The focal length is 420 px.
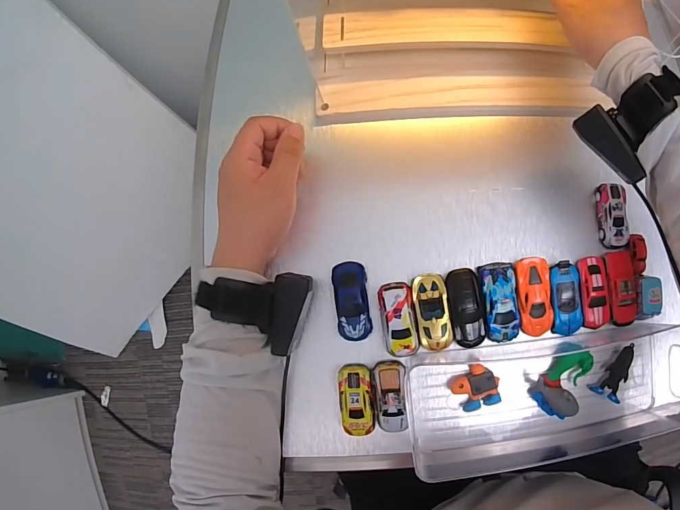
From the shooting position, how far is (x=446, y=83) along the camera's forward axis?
381 millimetres

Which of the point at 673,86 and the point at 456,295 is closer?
the point at 673,86

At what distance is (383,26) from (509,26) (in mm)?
123

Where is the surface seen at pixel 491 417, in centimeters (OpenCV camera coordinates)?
(13.2, 15.0, 34.1)

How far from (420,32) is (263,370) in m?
0.330

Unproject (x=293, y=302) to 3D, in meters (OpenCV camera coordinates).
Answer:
(-0.040, 0.040, 0.352)

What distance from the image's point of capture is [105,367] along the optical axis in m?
1.135

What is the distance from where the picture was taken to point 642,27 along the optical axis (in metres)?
0.235

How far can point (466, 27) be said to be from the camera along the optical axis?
13.38 inches

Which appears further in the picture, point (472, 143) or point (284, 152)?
point (472, 143)

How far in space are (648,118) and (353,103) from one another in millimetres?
268

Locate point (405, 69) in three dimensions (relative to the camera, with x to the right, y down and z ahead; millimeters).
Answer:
(59, -188, 389)

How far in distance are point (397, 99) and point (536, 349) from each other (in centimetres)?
27.5

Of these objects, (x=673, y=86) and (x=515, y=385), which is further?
(x=515, y=385)

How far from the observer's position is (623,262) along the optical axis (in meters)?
0.323

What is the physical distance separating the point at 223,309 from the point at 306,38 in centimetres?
25.6

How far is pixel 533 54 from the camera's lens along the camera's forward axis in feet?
1.227

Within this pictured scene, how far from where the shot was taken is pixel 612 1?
0.765ft

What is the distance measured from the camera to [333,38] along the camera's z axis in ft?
1.180

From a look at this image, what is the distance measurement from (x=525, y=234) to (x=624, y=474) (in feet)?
1.297

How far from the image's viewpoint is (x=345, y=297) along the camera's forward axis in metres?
0.362
